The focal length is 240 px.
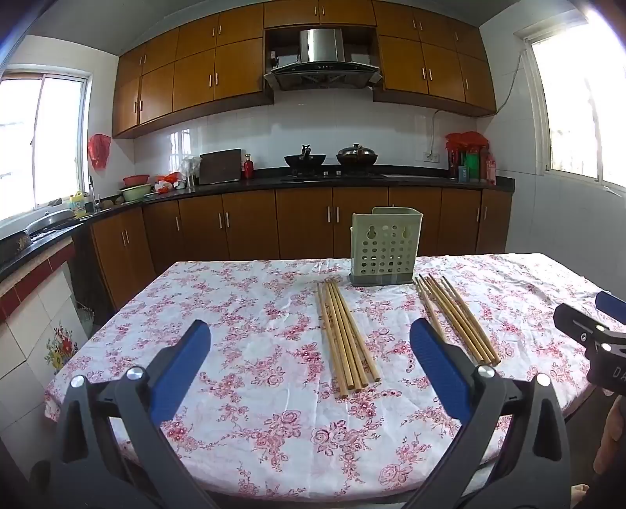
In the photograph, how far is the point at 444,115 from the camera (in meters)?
1.760

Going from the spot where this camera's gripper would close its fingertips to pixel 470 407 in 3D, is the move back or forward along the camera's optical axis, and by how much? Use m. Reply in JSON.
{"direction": "back", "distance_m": 0.078}

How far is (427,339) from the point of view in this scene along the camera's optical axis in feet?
0.308

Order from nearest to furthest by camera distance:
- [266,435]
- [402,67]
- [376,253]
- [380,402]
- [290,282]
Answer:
[266,435] < [380,402] < [376,253] < [290,282] < [402,67]

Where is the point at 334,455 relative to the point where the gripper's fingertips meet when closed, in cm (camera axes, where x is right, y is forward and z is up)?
(2.0, 2.7, -14.1)

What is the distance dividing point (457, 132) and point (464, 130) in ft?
0.314

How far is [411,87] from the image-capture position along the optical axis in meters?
1.397

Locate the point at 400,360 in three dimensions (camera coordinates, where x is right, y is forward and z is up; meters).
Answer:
(0.112, 0.267, -0.131)

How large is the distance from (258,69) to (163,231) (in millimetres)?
1464

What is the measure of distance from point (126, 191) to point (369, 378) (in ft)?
8.094

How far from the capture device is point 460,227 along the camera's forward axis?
156.9 cm

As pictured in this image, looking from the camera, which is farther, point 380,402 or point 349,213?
point 349,213

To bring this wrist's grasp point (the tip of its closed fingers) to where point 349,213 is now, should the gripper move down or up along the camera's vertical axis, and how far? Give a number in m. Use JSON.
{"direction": "up", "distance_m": 0.317}

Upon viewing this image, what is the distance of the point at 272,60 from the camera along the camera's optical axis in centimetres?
157.4

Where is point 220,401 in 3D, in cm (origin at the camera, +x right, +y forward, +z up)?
(-9.9, 21.3, -15.9)

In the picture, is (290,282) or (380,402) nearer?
(380,402)

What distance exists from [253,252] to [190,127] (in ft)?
4.785

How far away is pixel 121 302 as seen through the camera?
1311 millimetres

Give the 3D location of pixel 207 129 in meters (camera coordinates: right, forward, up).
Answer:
(-0.986, 1.892, 1.195)

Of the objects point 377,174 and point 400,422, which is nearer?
point 400,422

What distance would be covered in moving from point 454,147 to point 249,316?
2.234 m

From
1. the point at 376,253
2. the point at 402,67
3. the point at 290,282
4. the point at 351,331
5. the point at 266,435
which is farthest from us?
the point at 402,67

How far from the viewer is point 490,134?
1.573 meters

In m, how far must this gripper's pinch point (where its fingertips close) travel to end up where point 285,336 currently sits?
0.214

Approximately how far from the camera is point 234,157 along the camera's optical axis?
1929 mm

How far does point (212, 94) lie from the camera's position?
1.451 metres

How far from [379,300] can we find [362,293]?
0.122ft
